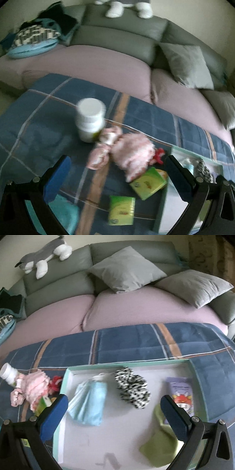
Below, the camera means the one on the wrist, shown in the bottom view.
<question>Who's farther from the camera here, point x=96, y=292 or the tray located at x=129, y=364?</question>
<answer>point x=96, y=292</answer>
<question>How far is point x=74, y=405 from me, looking through this camera?</question>
<answer>189 mm</answer>
<question>Distance of point x=37, y=321 from the lens?</question>
<answer>565 mm</answer>
